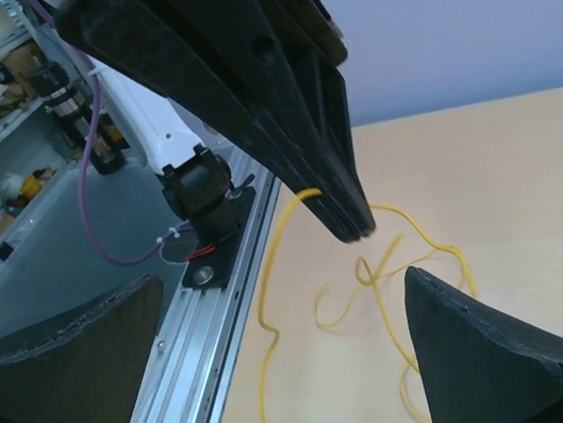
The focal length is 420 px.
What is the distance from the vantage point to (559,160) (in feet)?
1.710

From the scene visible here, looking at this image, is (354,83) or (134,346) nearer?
(134,346)

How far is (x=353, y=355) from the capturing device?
0.426 m

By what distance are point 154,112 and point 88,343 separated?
44.6cm

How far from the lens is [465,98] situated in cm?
72.4

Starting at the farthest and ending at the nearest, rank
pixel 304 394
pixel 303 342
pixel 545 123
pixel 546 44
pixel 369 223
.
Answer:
1. pixel 546 44
2. pixel 545 123
3. pixel 303 342
4. pixel 304 394
5. pixel 369 223

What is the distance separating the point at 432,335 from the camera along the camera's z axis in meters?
0.116

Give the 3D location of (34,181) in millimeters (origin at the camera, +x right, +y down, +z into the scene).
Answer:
(-1456, -175, 2523)

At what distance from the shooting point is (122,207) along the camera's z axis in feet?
2.682

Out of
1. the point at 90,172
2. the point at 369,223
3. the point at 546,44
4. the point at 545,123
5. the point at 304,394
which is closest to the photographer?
the point at 369,223

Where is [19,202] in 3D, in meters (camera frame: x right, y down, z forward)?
(-1.478, -0.047, 2.412)

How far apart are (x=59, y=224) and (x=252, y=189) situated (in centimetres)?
43.6

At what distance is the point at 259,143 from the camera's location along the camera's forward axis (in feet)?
0.526

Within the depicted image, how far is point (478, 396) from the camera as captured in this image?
0.285 ft

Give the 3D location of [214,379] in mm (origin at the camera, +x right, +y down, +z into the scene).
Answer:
(-74, 186, 462)

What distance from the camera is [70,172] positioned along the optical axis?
1028mm

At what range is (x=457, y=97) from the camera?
726 millimetres

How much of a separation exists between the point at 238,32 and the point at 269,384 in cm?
37.9

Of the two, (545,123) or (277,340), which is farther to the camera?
(545,123)

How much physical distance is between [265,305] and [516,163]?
377mm

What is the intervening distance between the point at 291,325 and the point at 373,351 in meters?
0.102

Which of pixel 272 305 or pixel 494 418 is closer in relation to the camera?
pixel 494 418

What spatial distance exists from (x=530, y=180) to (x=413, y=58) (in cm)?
29.7
